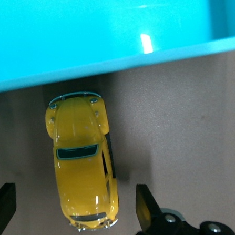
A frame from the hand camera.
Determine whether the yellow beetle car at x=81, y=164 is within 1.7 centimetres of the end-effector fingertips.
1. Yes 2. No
2

